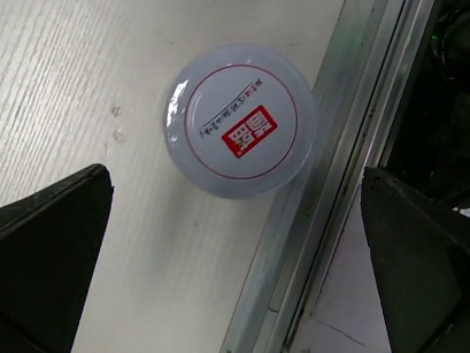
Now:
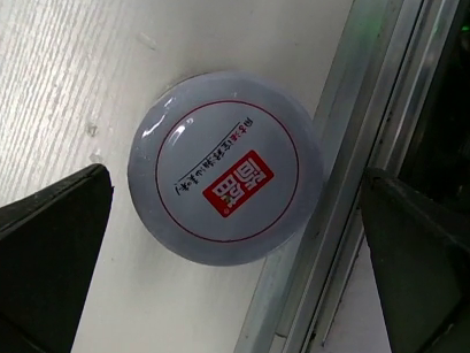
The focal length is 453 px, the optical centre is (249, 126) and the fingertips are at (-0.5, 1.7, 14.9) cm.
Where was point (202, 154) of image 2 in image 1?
[221, 106]
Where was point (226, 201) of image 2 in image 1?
[240, 145]
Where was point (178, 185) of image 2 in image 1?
[202, 130]
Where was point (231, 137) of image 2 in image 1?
[245, 94]
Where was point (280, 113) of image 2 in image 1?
[284, 77]
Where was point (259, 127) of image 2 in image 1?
[267, 87]
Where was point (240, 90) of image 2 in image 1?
[253, 57]
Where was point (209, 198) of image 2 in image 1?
[226, 141]
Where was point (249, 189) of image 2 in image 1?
[258, 136]
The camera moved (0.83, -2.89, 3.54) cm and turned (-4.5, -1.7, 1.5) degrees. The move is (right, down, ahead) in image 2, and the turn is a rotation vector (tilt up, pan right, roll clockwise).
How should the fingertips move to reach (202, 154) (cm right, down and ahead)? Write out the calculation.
Same point in image 1: (221, 106)
Lens distortion: small
Corrected for the turn = (221, 106) rotated by (4.5, 1.7, -1.5) degrees = (233, 71)
Disparity in y = 71 − 154 = -83 px
Pixels from centre = 71 − 126 = -55 px
Depth = (focal length × move down − pixels from centre × move ahead) ÷ disparity = (453 × (-2.89) − (-55) × 3.54) ÷ (-83) = (-1309.17 − (-194.7)) ÷ (-83) = -1114.47 ÷ (-83) = 13.4 cm
Right of the camera = (x − centre x) × depth ÷ focal length = (202 − 249) × 13.4 ÷ 453 = -1.4 cm
Down from the camera = (y − centre y) × depth ÷ focal length = (154 − 126) × 13.4 ÷ 453 = 0.8 cm
From the fingertips = (right, down, depth) − fingertips = (-1.4, 0.8, 13.4) − (-0.5, 1.7, 14.9) = (-0.9, -0.9, -1.5) cm
Between the fingers? maybe
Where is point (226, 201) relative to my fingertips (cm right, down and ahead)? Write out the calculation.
Same point in image 1: (240, 145)
Lens distortion: small
Corrected for the turn = (240, 145) rotated by (4.5, 1.7, -1.5) degrees = (253, 109)
Disparity in y = 109 − 201 = -92 px
Pixels from centre = 109 − 126 = -17 px
Depth = (focal length × move down − pixels from centre × move ahead) ÷ disparity = (453 × (-2.89) − (-17) × 3.54) ÷ (-92) = (-1309.17 − (-60.18)) ÷ (-92) = -1248.99 ÷ (-92) = 13.6 cm
Right of the camera = (x − centre x) × depth ÷ focal length = (226 − 249) × 13.6 ÷ 453 = -0.7 cm
Down from the camera = (y − centre y) × depth ÷ focal length = (201 − 126) × 13.6 ÷ 453 = 2.3 cm
From the fingertips = (right, down, depth) − fingertips = (-0.7, 2.3, 13.6) − (-0.5, 1.7, 14.9) = (-0.2, 0.6, -1.3) cm
Between the fingers? yes
